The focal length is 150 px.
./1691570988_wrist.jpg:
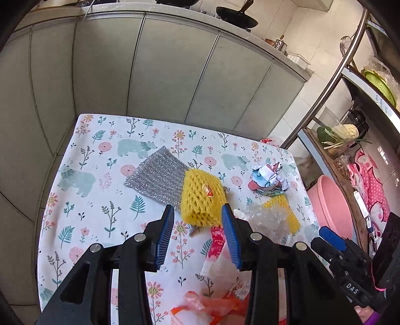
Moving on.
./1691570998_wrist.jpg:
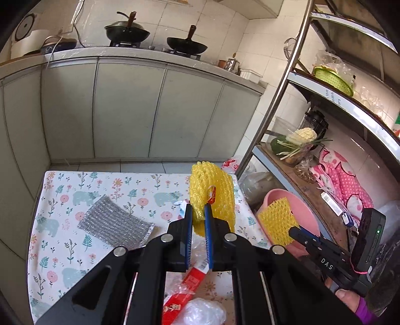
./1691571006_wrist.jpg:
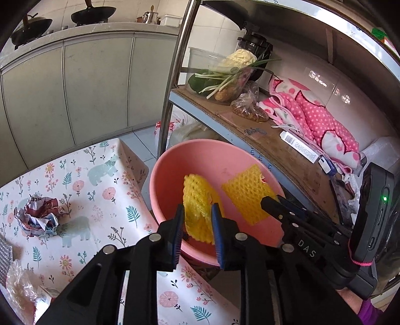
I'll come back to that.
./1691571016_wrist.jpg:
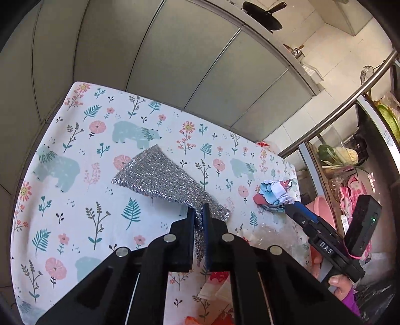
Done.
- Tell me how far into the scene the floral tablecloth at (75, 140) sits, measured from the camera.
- The floral tablecloth at (75, 140) appears at a camera distance of 13.5 centimeters.
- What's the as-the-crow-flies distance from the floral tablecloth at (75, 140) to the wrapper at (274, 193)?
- Measured point to point, the floral tablecloth at (75, 140) and the wrapper at (274, 193) are 27.7 centimeters apart.
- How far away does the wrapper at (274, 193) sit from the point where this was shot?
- Seen from the camera, the wrapper at (274, 193) lies at a depth of 21.0 centimeters.
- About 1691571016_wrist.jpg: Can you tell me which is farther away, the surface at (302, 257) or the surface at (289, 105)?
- Comparing the surface at (289, 105) and the surface at (302, 257), the more distant object is the surface at (289, 105).
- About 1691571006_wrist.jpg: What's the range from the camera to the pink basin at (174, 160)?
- The pink basin at (174, 160) lies at roughly 25.8 centimeters from the camera.
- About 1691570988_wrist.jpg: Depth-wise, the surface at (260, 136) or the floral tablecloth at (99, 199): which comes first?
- Of the two, the surface at (260, 136) and the floral tablecloth at (99, 199), the one nearest the camera is the floral tablecloth at (99, 199).
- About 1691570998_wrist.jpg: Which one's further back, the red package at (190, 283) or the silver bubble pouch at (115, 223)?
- Given the red package at (190, 283) and the silver bubble pouch at (115, 223), the farther one from the lens is the silver bubble pouch.
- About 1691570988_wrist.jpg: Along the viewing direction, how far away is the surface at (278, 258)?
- The surface at (278, 258) has a depth from the camera of 6.4 centimeters.
